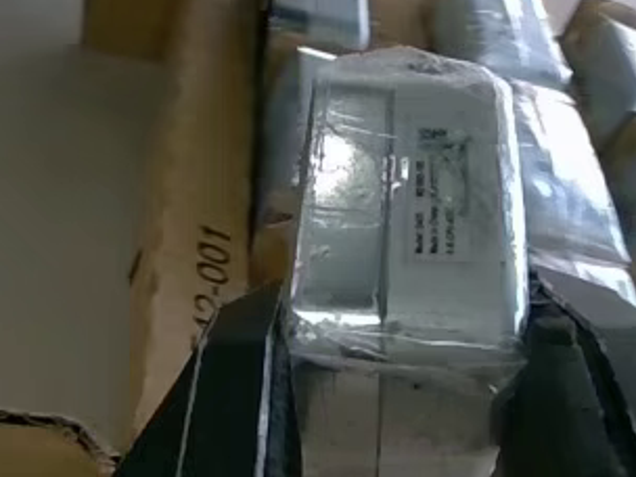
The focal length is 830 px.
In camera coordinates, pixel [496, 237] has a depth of 0.088 m.
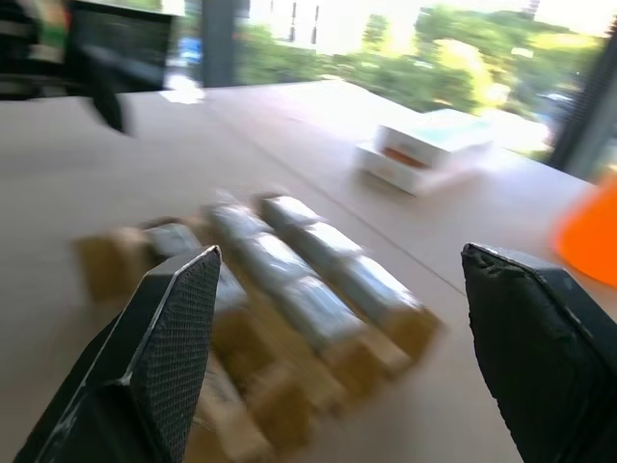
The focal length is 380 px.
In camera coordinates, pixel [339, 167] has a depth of 0.487 m.
